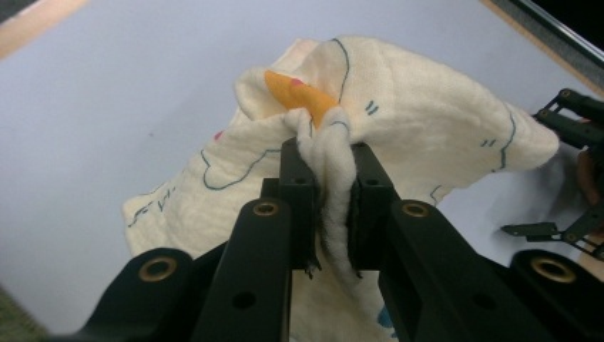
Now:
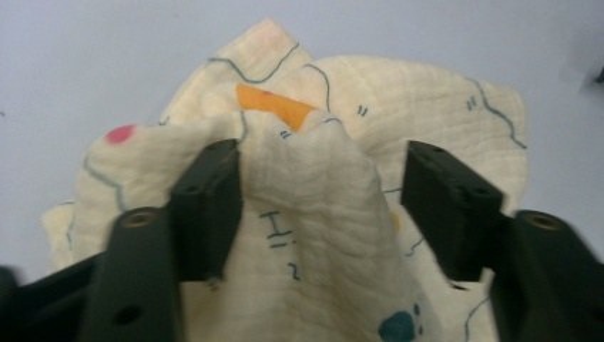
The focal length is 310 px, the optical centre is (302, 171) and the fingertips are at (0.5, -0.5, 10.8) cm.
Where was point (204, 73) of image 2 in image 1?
[271, 118]
